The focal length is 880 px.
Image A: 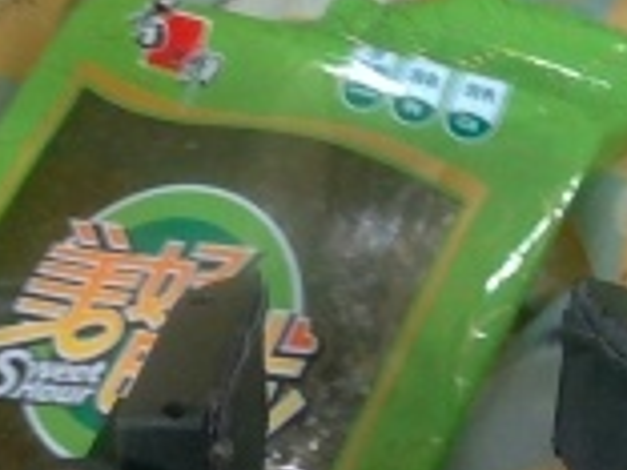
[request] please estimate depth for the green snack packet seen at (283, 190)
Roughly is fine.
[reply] ~15 centimeters
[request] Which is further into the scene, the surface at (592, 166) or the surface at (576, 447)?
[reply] the surface at (592, 166)
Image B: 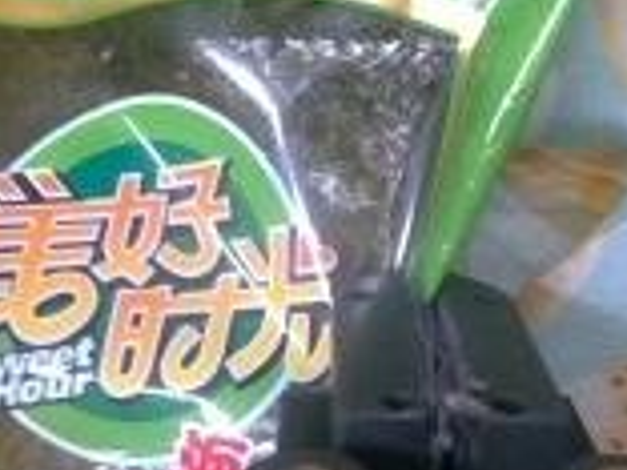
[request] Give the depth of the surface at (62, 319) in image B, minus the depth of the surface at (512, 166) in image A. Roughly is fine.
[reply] -4 centimeters
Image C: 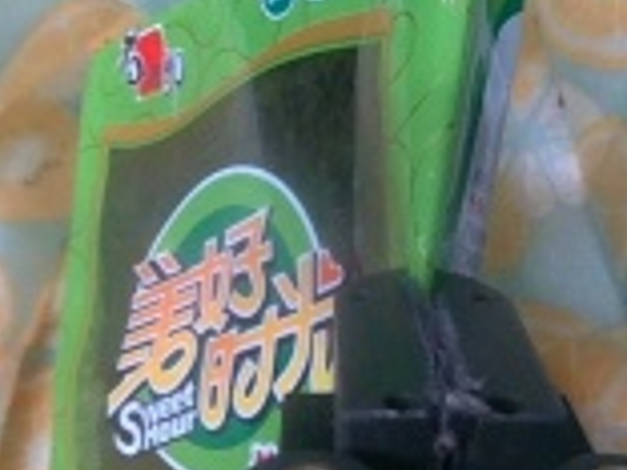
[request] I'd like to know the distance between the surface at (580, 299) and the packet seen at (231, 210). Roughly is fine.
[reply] ~6 centimeters
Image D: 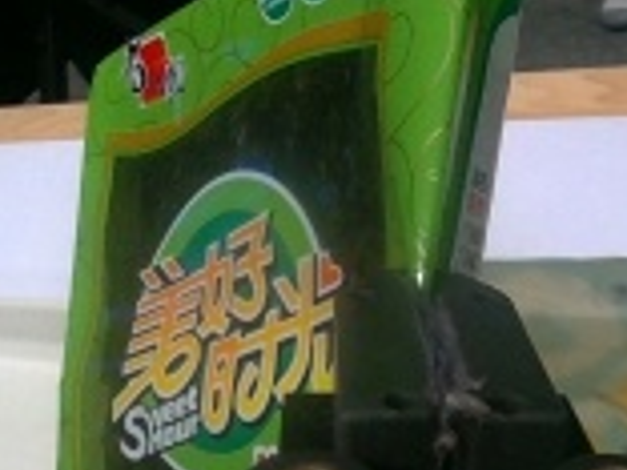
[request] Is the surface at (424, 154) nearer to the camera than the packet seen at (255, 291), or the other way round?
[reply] the surface at (424, 154)
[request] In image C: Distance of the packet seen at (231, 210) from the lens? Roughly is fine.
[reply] ~16 centimeters
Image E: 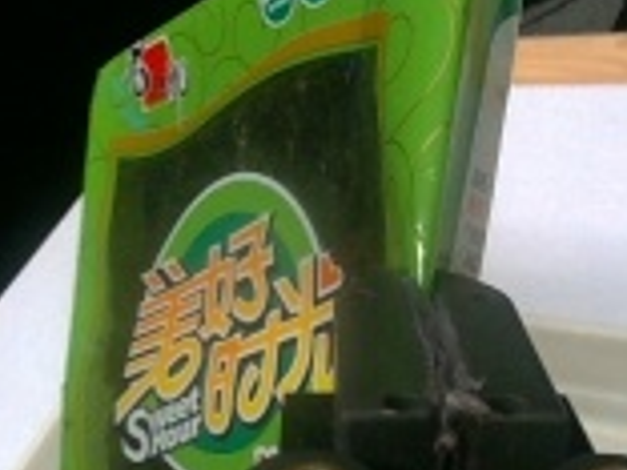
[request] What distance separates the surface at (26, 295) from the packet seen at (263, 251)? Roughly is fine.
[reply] ~44 centimeters
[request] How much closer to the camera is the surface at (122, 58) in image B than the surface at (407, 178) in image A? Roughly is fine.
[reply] 4 centimeters
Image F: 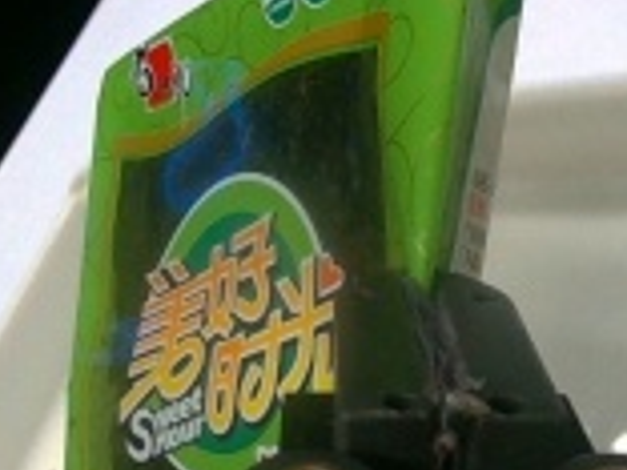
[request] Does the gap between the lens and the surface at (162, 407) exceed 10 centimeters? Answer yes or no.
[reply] yes
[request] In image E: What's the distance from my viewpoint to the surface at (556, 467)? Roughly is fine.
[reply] ~7 centimeters
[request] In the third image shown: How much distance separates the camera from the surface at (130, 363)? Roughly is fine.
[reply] ~17 centimeters
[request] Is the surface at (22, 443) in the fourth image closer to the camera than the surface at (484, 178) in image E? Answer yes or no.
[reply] no
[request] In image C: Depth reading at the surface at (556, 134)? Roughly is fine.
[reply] ~17 centimeters
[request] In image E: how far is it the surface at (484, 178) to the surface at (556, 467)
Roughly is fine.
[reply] ~5 centimeters
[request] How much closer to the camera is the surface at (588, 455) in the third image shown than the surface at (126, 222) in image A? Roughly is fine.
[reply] 8 centimeters
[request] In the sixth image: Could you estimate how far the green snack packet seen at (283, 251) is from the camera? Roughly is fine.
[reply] ~15 centimeters
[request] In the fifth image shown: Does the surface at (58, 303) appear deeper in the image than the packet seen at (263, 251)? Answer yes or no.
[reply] yes
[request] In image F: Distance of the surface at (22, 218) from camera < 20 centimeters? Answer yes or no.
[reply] no
